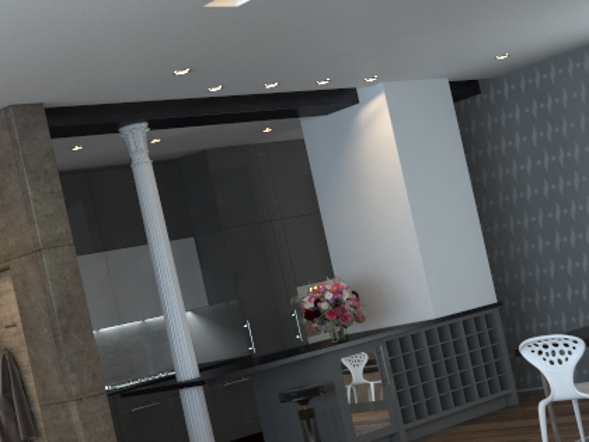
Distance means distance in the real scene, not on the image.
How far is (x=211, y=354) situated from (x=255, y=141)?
2.21 metres

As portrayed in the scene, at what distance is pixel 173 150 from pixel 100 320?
1.79 metres

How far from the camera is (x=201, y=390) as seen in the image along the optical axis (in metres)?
9.26

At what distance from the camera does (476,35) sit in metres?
9.75

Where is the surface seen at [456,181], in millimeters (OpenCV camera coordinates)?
(1415, -335, 11376)

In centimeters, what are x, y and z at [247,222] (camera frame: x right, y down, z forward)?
(-48, 2, 1262)

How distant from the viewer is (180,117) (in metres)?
9.51

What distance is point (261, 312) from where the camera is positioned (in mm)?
12517

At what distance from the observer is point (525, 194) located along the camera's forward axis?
12207 millimetres

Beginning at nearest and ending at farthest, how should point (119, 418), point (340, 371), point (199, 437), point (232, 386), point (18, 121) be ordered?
point (18, 121)
point (199, 437)
point (340, 371)
point (119, 418)
point (232, 386)

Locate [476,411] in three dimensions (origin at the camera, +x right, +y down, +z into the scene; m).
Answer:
(1.58, 1.68, 11.12)

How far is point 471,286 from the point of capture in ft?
36.9

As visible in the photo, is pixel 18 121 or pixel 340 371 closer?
pixel 18 121

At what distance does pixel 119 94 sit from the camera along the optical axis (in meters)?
8.61

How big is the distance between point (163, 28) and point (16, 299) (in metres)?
2.42

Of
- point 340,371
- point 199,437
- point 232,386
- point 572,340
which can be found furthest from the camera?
point 232,386

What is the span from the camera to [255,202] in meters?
12.8

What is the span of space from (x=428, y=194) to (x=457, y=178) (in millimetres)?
475

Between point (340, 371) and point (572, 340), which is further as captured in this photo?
point (340, 371)

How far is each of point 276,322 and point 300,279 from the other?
601mm

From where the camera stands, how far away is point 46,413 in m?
8.14

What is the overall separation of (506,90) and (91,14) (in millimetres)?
6603

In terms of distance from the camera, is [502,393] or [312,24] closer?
[312,24]
